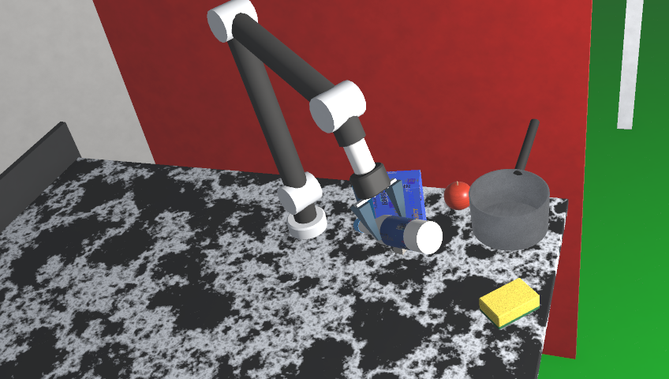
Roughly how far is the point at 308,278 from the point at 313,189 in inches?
8.02

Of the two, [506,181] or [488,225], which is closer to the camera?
[488,225]

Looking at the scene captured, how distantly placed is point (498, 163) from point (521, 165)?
0.437 m

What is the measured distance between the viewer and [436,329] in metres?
1.417

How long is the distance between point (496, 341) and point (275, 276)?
0.509 meters

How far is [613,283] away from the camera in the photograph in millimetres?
2681

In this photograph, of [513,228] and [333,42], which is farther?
[333,42]

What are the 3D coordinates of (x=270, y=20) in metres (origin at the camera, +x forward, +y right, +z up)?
(2.031, -0.178, 0.473)

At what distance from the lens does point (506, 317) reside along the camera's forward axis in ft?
4.527

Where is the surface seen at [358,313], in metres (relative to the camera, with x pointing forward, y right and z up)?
(1.484, 0.049, -0.254)

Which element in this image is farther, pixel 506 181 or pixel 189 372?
pixel 506 181

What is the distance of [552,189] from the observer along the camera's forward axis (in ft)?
6.732

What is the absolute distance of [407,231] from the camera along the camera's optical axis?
52.46 inches

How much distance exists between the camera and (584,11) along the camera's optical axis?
171.1 cm

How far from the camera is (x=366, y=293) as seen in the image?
60.13 inches

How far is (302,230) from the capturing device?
168.0 centimetres

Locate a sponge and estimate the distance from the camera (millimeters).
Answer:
[509,303], 1393 millimeters

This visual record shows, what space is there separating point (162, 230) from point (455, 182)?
28.92 inches
